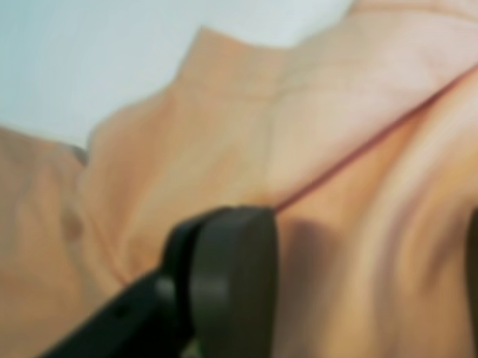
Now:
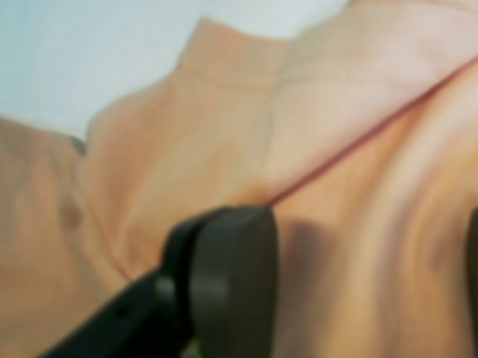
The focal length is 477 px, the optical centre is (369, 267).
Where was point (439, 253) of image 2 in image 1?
[441, 259]
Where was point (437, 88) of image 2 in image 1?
[437, 96]
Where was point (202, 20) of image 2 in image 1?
[202, 29]
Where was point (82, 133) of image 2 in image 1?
[84, 143]
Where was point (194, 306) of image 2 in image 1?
on the gripper
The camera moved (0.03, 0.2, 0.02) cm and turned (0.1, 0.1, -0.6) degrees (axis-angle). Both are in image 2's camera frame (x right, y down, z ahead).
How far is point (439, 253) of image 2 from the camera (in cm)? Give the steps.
Match in image 1: (441, 259)
Lens distortion: small
Without the rotation = (441, 259) rotated by (-0.1, -0.1, 0.6) degrees = (440, 261)
Parallax in y = 261 - 253 = 8 px, too small to triangulate
Estimated depth ≈ 11.9 cm
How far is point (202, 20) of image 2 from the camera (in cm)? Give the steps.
Match in image 1: (202, 29)
Lens distortion: small
Without the rotation = (202, 29) rotated by (-0.1, -0.1, 0.6) degrees = (204, 28)
Parallax in y = 28 - 20 = 8 px, too small to triangulate
Estimated depth ≈ 17.8 cm
